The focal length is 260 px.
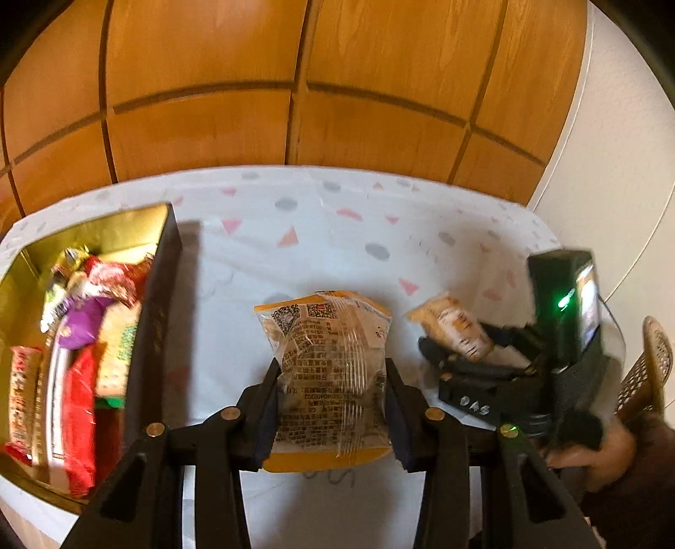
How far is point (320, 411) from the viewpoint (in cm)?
9.4

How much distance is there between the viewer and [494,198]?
57.9 centimetres

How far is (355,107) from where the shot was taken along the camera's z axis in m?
0.39

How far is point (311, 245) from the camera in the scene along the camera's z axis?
28.6cm

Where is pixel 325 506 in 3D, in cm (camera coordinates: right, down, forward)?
(-0.4, 13.3, 12.3)

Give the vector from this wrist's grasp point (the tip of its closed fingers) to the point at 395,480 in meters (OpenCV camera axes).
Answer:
(0.043, 0.091, 0.010)

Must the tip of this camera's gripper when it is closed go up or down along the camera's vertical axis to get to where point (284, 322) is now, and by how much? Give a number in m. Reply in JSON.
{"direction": "up", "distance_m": 0.023}

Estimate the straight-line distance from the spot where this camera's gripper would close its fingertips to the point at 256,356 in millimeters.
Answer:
82

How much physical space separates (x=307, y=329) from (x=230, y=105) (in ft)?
1.47

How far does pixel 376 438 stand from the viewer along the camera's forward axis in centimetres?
9.5

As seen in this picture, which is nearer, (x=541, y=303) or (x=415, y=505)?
(x=541, y=303)

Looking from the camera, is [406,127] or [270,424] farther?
[406,127]

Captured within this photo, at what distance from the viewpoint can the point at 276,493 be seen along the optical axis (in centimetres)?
12.4

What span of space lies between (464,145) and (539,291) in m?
0.55

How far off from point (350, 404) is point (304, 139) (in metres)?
0.48

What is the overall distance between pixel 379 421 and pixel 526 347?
0.553 ft

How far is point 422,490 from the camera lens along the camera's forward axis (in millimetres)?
136

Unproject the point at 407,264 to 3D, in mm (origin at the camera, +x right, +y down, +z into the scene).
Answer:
(89, -36, 299)

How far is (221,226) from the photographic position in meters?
0.28

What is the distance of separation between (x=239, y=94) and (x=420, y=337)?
46.5 cm

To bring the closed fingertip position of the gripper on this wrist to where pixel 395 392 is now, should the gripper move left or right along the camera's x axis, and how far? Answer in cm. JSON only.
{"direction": "right", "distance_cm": 2.4}

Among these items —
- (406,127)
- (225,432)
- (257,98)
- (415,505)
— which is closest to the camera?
(225,432)

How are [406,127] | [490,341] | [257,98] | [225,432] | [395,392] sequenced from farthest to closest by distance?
[406,127]
[257,98]
[490,341]
[395,392]
[225,432]

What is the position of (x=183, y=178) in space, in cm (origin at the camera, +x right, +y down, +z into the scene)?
(-25.7, -20.2, 36.2)

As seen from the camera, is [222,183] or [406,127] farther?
[406,127]

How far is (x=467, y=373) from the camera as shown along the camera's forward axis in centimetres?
15.7

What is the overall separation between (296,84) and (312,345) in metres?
0.46
